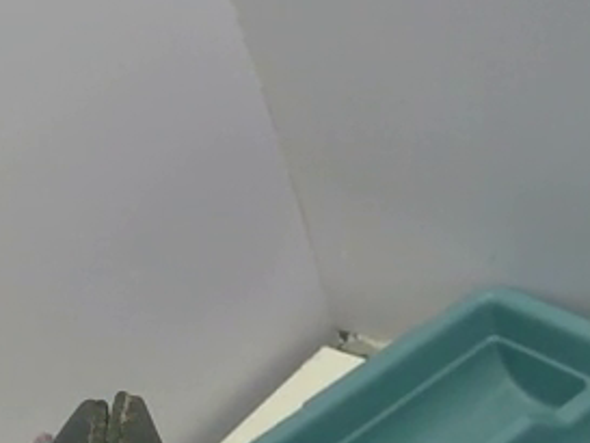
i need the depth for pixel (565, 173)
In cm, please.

69.8 cm.

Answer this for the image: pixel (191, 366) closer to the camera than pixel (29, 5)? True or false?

False

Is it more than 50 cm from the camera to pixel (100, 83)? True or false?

True

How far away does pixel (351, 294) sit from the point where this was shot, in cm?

Roughly 94.9 cm.

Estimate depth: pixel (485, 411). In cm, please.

Maybe 77.7 cm.

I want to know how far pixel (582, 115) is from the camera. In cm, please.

Its depth is about 66.1 cm.

